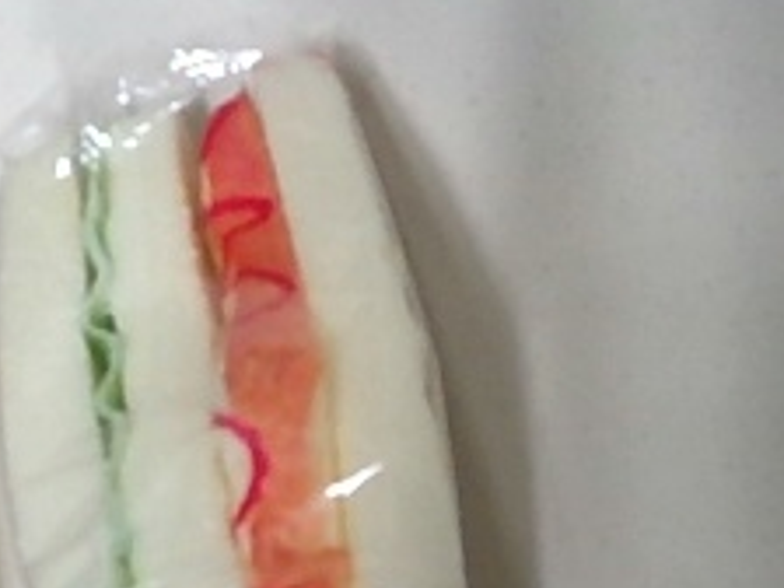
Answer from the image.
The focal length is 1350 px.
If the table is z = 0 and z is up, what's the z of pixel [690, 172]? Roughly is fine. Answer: Approximately 0 centimetres.
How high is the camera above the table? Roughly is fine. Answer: Approximately 19 centimetres.
